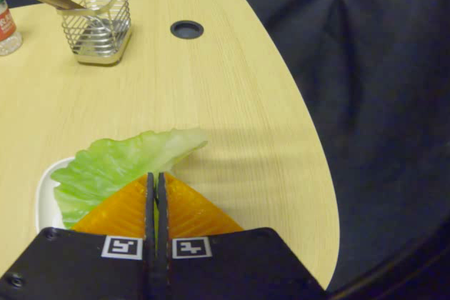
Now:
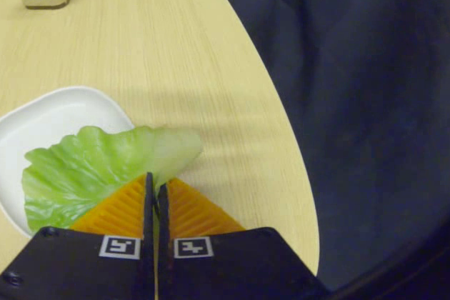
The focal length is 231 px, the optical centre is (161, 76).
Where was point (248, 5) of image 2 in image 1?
[296, 41]
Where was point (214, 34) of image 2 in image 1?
[265, 95]
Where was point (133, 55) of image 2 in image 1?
[188, 121]
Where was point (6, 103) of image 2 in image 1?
[65, 164]
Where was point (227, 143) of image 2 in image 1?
[267, 207]
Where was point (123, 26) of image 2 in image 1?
[178, 89]
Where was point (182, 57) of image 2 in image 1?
[234, 123]
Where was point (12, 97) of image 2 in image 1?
[71, 159]
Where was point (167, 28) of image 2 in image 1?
[220, 90]
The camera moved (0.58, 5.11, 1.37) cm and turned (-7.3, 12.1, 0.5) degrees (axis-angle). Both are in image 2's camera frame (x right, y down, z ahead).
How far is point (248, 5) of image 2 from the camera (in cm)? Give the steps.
Same point in image 1: (296, 41)
Lens distortion: too large to triangulate
Estimated depth ≈ 71.3 cm
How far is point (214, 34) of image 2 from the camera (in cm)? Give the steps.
Same point in image 1: (265, 95)
Lens distortion: too large to triangulate
Estimated depth ≈ 28.6 cm
